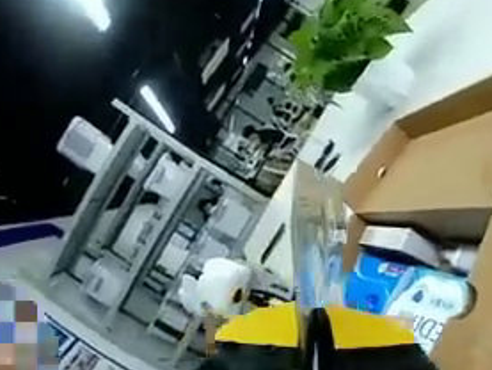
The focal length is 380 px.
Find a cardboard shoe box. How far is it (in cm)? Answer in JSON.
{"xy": [439, 175], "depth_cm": 40.0}
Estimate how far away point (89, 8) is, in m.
2.361
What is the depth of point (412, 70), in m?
1.022
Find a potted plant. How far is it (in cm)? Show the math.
Location: (352, 27)
Edge pixels: (319, 9), (369, 63)
Apparent size = √((369 - 319)² + (63 - 9)²) = 74 px
True size ≈ 16.2 cm
Depth = focal length × true size / apparent size = 380 × 16.2 / 74 = 83.2 cm
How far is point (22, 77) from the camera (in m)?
2.106
